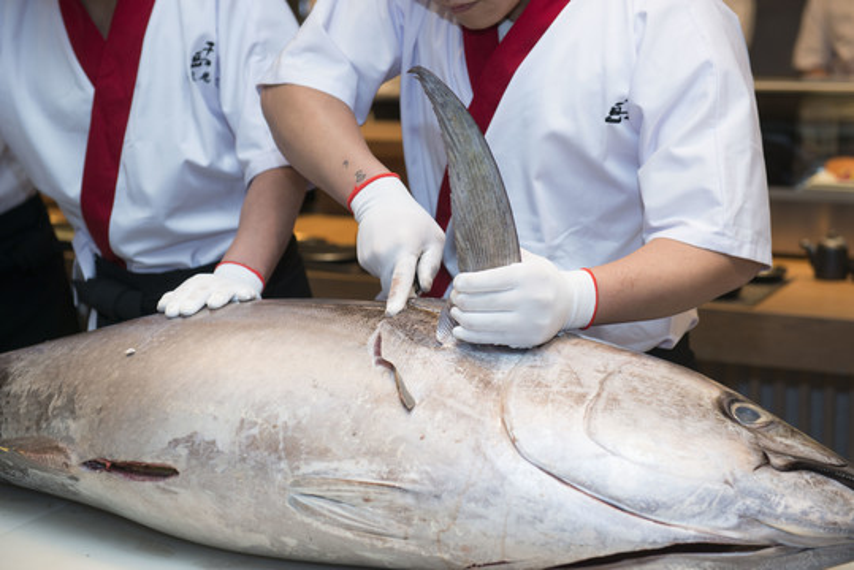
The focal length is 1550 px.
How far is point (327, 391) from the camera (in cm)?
154.8
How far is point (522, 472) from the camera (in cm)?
144.5
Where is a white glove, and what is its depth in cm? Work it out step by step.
Position in the image: (522, 303)
Opposite edges: (450, 311), (596, 293)
Size in pixels = sqrt((596 - 450)^2 + (311 - 293)^2) = 147 px
Actual size: about 14.5 cm
Distance = focal length * actual size / size in pixels = 1550 * 14.5 / 147 = 152.9 cm
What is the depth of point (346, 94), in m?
1.905
